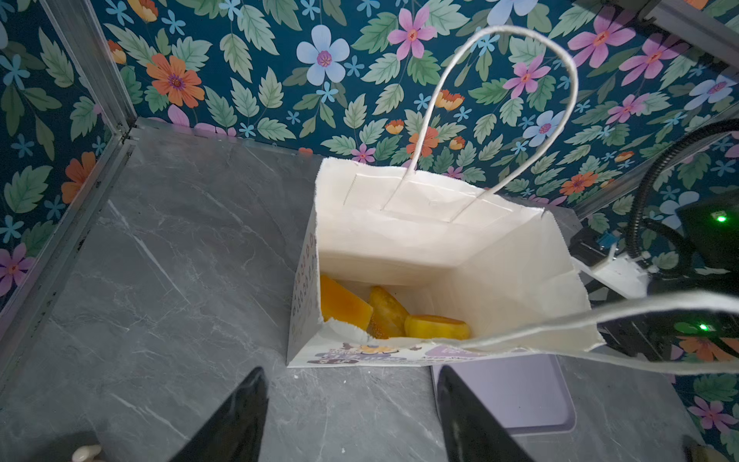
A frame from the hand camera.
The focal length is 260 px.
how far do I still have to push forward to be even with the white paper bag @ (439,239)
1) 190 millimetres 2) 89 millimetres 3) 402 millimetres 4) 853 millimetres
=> 1
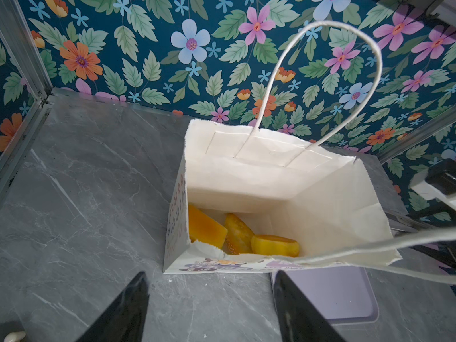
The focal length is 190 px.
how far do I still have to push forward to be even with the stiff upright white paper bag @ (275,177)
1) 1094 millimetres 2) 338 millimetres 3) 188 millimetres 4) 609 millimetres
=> 3
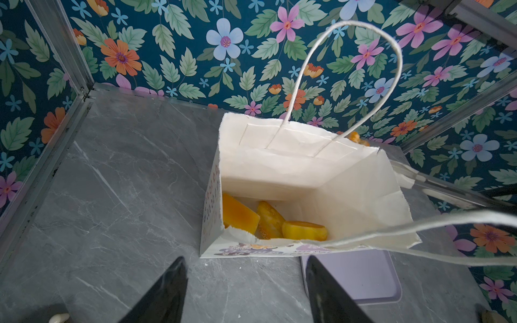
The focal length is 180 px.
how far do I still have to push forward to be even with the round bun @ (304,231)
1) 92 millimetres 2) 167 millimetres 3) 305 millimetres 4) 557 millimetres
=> 2
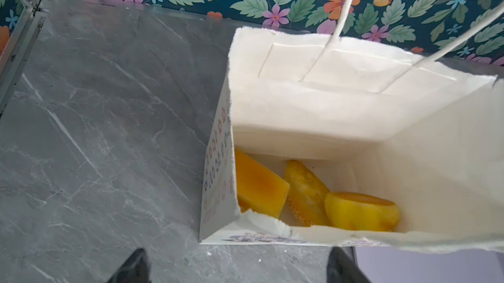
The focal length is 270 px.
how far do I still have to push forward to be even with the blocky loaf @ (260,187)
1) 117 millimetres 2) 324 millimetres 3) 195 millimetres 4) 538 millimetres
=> 3
